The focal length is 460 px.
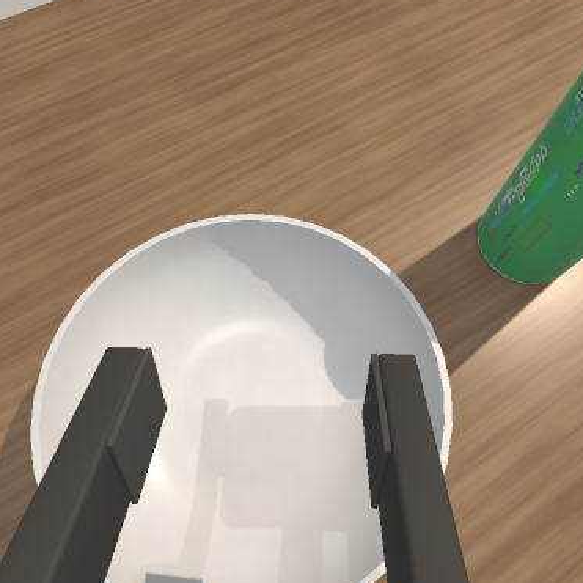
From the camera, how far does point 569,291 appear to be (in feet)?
0.798

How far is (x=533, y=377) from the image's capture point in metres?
0.225

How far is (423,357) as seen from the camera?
0.194m

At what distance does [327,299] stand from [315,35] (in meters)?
0.196

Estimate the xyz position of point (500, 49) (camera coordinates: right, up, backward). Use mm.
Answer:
(140, 161, -312)

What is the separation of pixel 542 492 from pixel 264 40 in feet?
1.015

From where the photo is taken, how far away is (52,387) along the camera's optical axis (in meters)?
0.186

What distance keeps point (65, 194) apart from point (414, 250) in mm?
196

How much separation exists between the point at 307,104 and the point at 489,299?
0.161 metres

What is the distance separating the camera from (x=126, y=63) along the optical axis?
30.6 cm

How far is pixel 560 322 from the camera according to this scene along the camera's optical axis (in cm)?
23.6

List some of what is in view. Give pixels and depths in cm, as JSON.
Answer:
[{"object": "bowl", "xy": [245, 417], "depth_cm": 21.5}]

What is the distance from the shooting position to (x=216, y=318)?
0.757 ft

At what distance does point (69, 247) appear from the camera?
0.836 ft

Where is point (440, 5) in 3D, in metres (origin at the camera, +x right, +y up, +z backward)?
(0.104, 0.198, -0.329)
